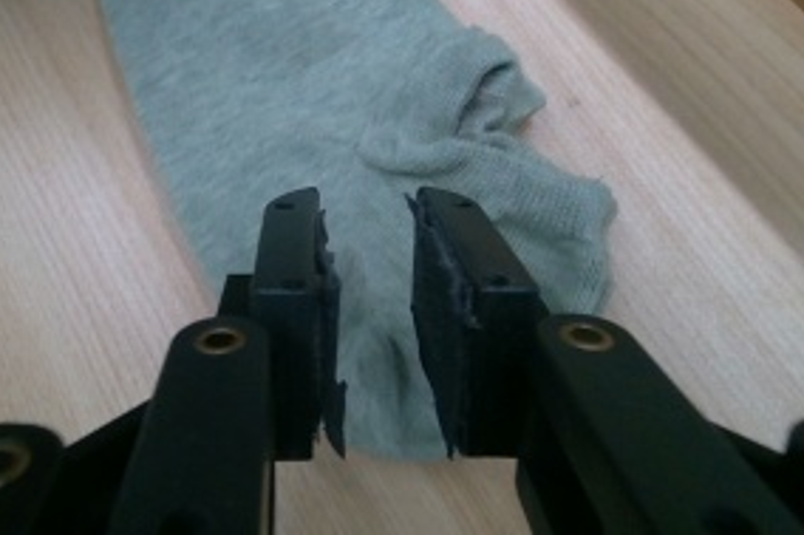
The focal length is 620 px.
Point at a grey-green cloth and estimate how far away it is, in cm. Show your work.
Location: (309, 77)
Opposite edges: (198, 253), (462, 26)
Size in pixels = √((462 - 198)² + (253 - 26)²) = 348 px
True size ≈ 8.3 cm
Distance from the camera = focal length · true size / size in pixels = 620 · 8.3 / 348 = 14.8 cm
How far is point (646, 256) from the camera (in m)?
0.137
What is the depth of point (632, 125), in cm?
14.4
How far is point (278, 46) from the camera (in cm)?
15.3
